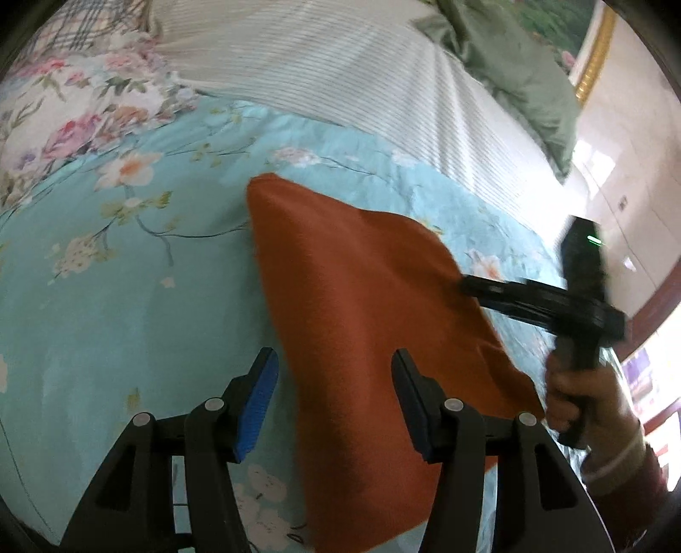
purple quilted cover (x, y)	no purple quilted cover in view
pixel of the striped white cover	[340, 63]
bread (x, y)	no bread in this image
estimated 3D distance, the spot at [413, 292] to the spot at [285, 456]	0.181m
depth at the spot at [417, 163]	0.512m
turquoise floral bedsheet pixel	[128, 263]
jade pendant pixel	no jade pendant in this image
